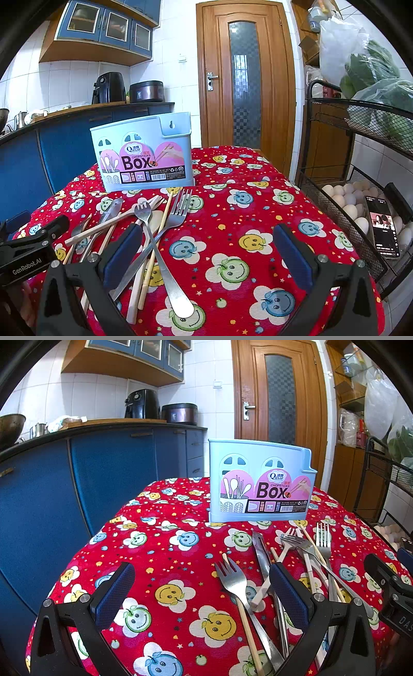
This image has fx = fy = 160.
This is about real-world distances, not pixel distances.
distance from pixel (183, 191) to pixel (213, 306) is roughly 18.5 cm
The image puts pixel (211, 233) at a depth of 17.7 cm.
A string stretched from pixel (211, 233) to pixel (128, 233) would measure 10.9 cm.
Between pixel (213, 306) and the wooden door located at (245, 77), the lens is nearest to pixel (213, 306).
